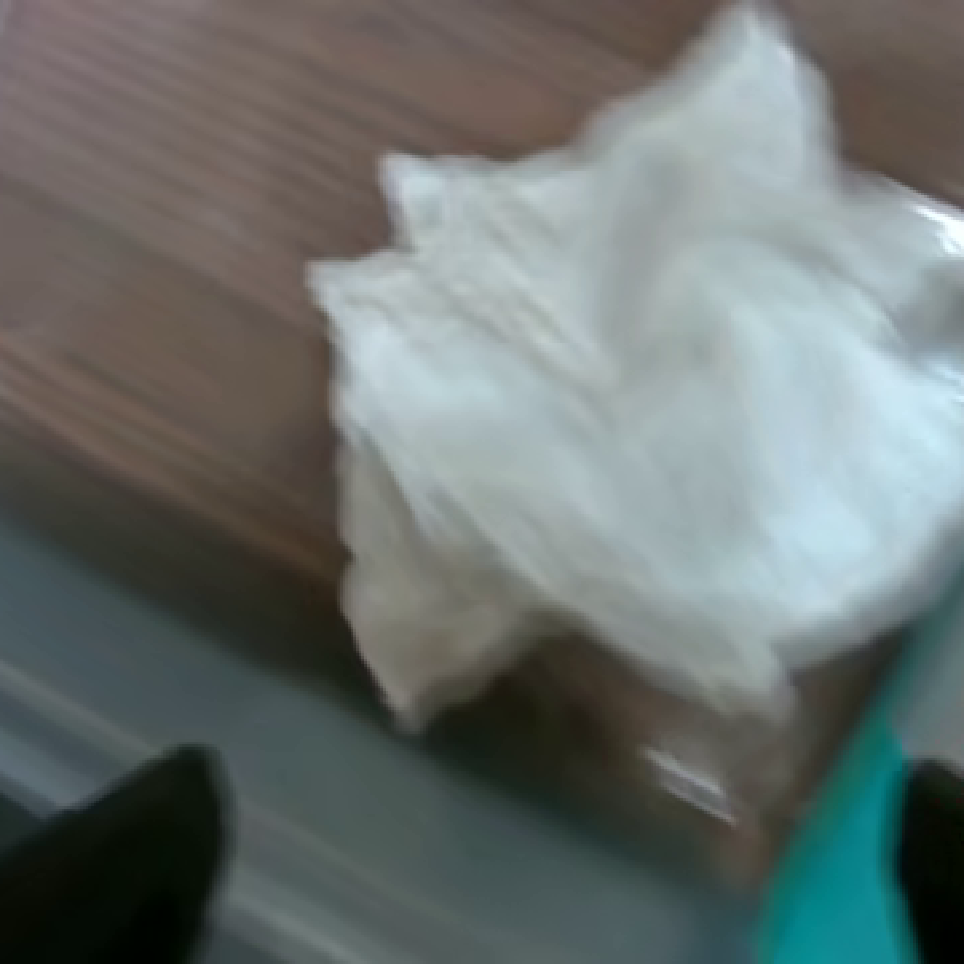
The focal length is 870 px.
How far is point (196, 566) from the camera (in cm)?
24.5
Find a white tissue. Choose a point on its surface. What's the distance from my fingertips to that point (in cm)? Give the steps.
Where the fingertips would meet: at (555, 793), depth: about 9.5 cm
White tissue: at (662, 467), depth: about 18.1 cm
Forward = object depth - fingertip depth = 18.1 - 9.5 = 8.6 cm
Right of the fingertips: about 2.1 cm
Down from the fingertips: about -3.7 cm
Total distance = sqrt(forward^2 + right^2 + down^2) = sqrt(8.6^2 + 2.1^2 + (-3.7)^2) = 9.6 cm
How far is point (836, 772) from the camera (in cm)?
21.7
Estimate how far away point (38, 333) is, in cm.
24.4
